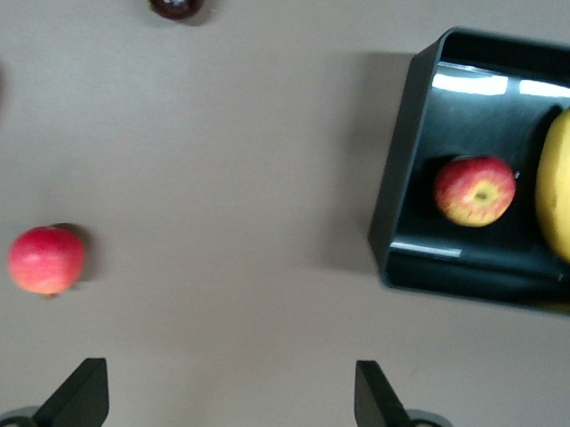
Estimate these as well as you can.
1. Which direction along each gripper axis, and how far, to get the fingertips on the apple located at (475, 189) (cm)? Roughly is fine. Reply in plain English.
Estimate: 23 cm to the right, 7 cm up and 26 cm forward.
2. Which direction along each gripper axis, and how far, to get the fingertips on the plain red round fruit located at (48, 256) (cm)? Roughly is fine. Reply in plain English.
Estimate: 22 cm to the left, 0 cm up and 30 cm forward.
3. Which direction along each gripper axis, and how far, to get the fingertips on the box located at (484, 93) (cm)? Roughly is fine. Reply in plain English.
Estimate: 26 cm to the right, 18 cm up and 31 cm forward.
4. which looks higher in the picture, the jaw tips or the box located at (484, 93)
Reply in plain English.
The box located at (484, 93) is higher in the picture.
